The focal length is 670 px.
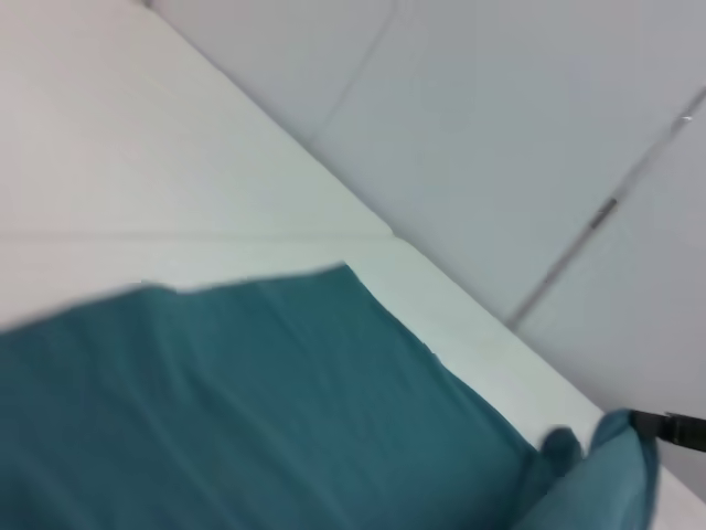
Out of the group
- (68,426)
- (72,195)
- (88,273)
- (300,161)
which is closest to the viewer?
(68,426)

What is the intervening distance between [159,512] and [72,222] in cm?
24.1

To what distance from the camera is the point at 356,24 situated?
0.950 metres

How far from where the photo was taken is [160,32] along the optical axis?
103.9cm

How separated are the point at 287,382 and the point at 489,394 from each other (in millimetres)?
268

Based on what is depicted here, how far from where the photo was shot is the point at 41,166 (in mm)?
515

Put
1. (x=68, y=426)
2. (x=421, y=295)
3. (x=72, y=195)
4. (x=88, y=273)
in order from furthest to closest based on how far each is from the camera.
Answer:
1. (x=421, y=295)
2. (x=72, y=195)
3. (x=88, y=273)
4. (x=68, y=426)

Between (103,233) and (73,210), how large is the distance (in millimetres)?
28

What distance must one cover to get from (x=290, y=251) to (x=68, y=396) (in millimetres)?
341

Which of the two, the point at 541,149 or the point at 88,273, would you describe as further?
the point at 541,149

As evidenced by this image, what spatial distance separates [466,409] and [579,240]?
1.143ft

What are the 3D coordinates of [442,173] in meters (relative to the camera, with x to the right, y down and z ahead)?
(0.130, -0.128, 0.905)

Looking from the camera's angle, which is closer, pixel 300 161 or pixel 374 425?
pixel 374 425

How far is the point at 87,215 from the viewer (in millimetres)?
496

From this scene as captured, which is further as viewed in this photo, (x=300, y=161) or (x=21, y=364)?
(x=300, y=161)

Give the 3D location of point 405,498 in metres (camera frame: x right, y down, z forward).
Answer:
(0.038, 0.148, 0.437)

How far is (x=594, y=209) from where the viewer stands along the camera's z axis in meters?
0.821

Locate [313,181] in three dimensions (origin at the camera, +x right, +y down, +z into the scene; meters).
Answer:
(-0.043, -0.117, 0.897)

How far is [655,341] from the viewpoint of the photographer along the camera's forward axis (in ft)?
2.634

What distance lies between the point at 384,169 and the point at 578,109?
0.871ft

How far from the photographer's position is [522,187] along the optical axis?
0.857 m

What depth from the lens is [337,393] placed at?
1.600 feet

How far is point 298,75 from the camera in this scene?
3.296 feet
